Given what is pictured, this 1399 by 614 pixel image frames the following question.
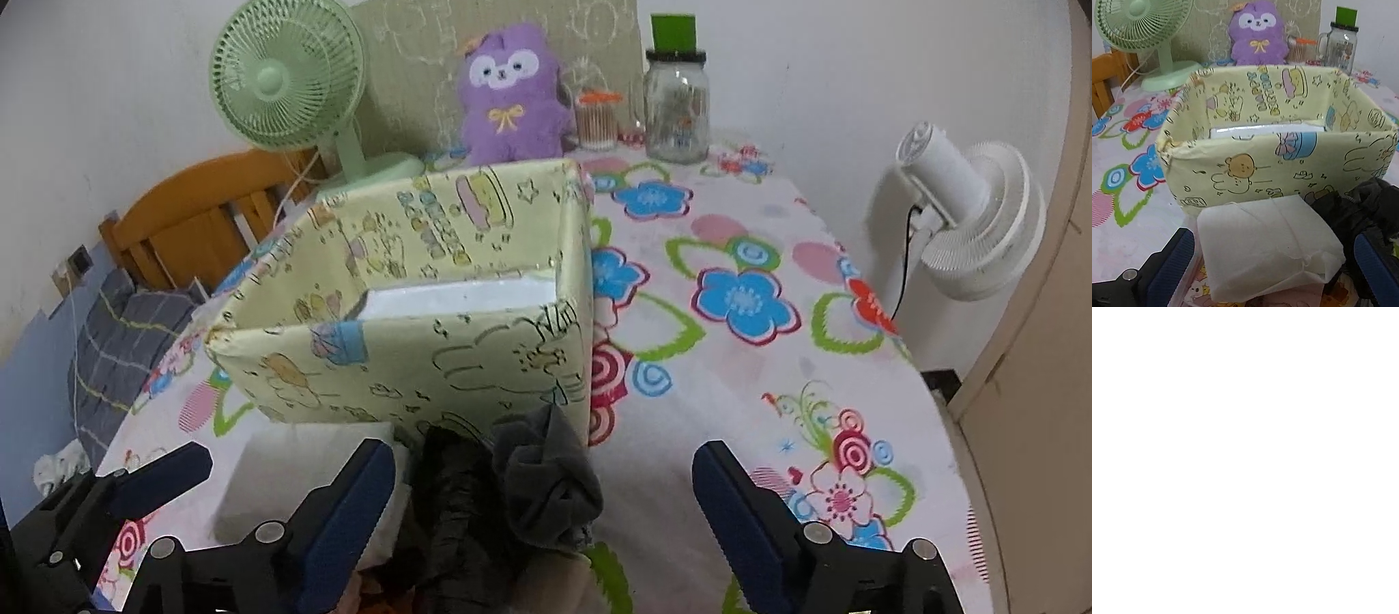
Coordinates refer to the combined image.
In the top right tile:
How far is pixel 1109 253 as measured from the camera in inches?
7.04

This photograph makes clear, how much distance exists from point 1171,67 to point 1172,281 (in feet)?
1.726

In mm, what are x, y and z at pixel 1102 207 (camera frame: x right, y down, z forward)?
(-189, 63, 226)

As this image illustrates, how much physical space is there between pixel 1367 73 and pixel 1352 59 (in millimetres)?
102

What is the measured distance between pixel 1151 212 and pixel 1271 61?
16.30 inches

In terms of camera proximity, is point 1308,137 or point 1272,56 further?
point 1272,56

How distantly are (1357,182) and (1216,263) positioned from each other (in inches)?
5.53

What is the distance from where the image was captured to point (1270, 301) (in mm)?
119

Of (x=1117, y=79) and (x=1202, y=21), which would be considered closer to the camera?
(x=1202, y=21)

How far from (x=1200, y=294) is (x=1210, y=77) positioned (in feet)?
0.767

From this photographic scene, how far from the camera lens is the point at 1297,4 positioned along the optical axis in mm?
488

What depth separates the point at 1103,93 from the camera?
611 millimetres

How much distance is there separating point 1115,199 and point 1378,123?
0.308 metres

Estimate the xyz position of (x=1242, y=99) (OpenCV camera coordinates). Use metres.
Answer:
(-0.006, -0.070, 0.274)

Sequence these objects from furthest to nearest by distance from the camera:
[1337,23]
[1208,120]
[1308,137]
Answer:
[1337,23] → [1208,120] → [1308,137]

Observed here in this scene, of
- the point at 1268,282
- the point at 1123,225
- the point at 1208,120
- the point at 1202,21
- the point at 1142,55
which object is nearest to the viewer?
the point at 1268,282

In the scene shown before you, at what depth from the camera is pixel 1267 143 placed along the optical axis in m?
0.139

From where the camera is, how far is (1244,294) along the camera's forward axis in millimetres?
103

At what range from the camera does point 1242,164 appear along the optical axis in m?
0.148

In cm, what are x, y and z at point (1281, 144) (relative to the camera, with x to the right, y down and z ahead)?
(2.4, -0.6, 14.0)

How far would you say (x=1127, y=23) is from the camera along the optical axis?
0.315 meters

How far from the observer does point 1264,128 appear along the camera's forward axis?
11.57 inches

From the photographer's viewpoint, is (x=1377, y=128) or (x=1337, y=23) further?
(x=1337, y=23)
